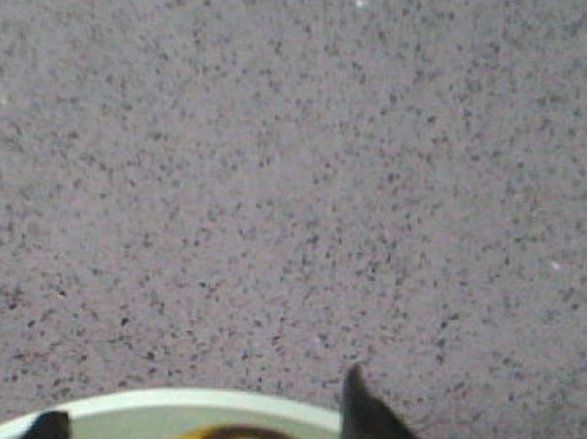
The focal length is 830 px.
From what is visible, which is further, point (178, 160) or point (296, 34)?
point (296, 34)

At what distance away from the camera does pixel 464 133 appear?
31.1 cm

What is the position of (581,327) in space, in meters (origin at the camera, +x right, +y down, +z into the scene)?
(0.088, 0.034, 0.270)

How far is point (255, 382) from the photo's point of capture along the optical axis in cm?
26.8

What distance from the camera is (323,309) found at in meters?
0.280

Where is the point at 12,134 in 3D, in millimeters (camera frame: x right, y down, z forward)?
(-113, -34, 327)

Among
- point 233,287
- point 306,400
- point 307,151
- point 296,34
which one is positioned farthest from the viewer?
point 296,34

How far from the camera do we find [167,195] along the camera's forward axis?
307mm

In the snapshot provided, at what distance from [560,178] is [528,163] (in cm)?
1.2

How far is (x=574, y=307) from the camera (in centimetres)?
27.4

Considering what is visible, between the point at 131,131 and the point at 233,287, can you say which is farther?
the point at 131,131

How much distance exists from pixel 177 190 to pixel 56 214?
0.046 meters

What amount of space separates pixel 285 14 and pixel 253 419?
22.3cm

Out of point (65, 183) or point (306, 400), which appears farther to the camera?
point (65, 183)

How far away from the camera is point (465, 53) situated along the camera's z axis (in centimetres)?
32.9

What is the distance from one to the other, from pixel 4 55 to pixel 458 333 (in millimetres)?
220

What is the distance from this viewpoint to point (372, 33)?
338 mm

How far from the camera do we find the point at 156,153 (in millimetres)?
317

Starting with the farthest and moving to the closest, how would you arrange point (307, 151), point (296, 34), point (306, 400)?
point (296, 34)
point (307, 151)
point (306, 400)

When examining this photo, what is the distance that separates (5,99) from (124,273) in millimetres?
102

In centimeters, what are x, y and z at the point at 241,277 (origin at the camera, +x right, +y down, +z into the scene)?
(-1.8, 2.0, 28.8)

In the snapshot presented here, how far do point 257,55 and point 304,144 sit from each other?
4.9 centimetres

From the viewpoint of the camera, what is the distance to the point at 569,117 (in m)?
0.310
